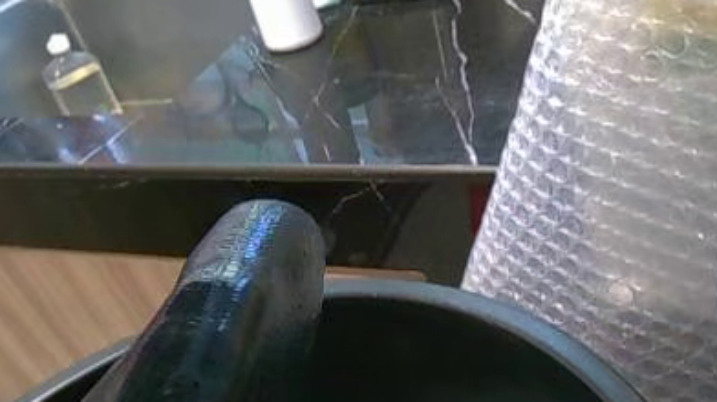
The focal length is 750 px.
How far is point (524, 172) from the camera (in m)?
0.251
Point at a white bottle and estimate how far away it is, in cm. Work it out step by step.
Position in the image: (74, 75)
Edges: (51, 91), (100, 66)
Size in pixels = √((100 - 51)² + (91 - 66)²) = 55 px
Actual size ≈ 5.5 cm
Distance from the camera = focal length · actual size / size in pixels = 750 · 5.5 / 55 = 75.0 cm
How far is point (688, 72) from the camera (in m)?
0.195
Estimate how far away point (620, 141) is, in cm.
21.4
